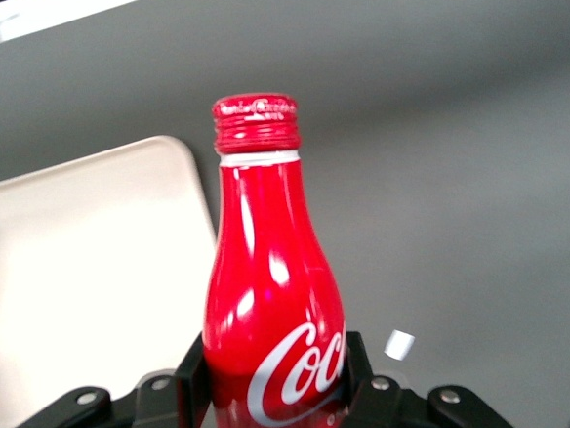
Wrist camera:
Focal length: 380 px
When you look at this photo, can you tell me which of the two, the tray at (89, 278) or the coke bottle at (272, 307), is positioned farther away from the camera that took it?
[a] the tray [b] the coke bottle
[a]
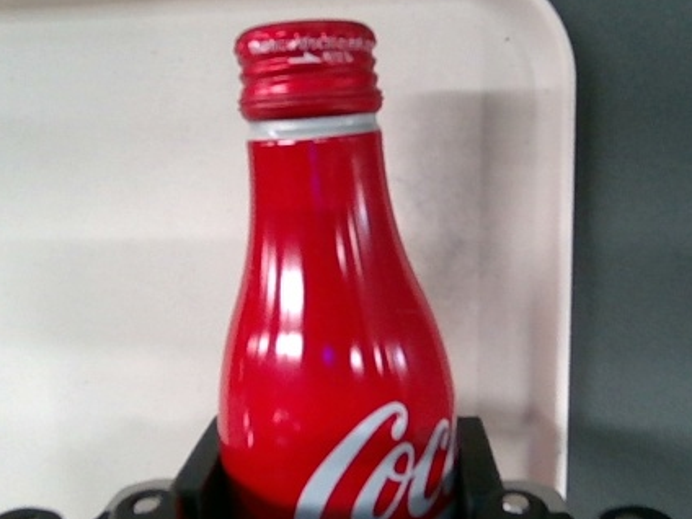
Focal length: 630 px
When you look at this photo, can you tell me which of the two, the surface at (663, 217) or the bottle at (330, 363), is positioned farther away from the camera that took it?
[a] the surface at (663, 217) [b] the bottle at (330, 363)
[a]
